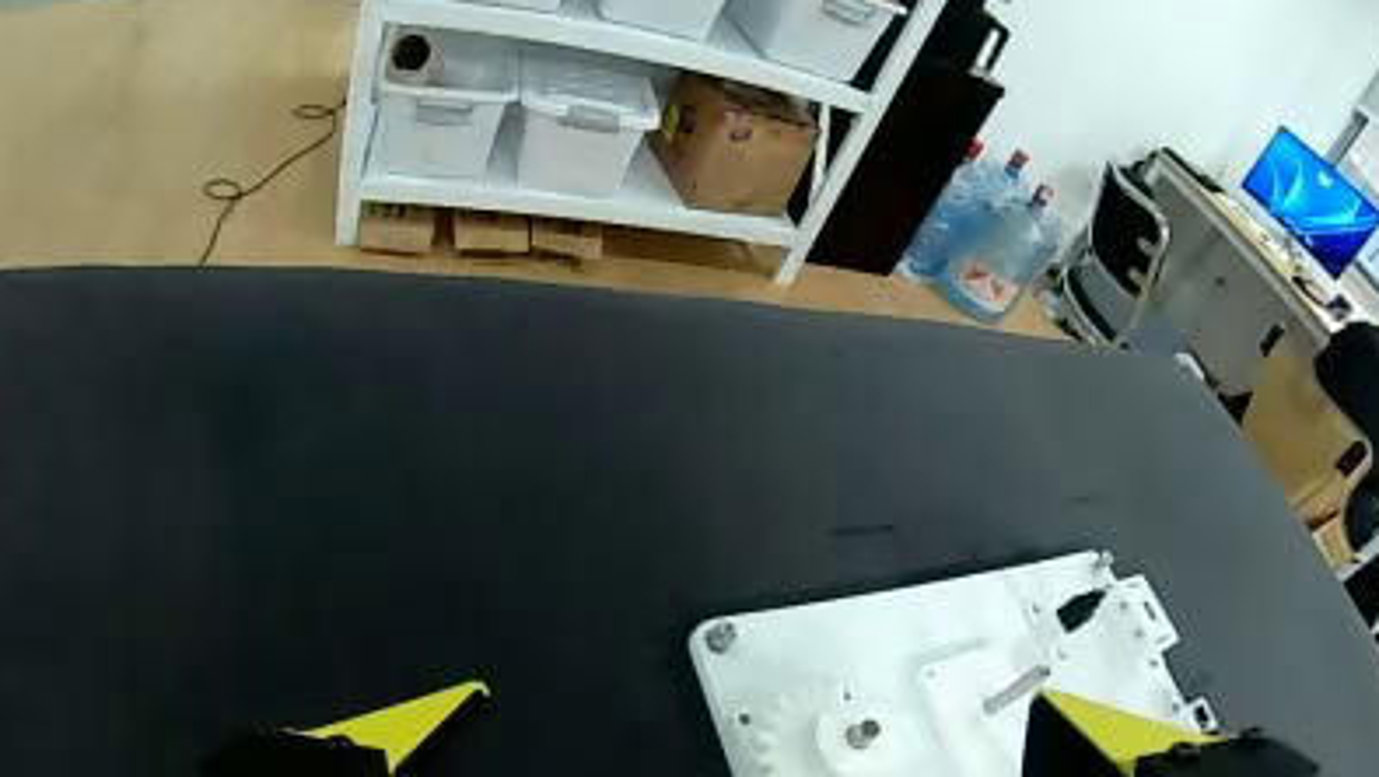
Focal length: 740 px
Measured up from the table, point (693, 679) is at 0.000 metres.
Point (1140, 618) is 0.026 metres above the table.
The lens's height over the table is 0.264 metres.
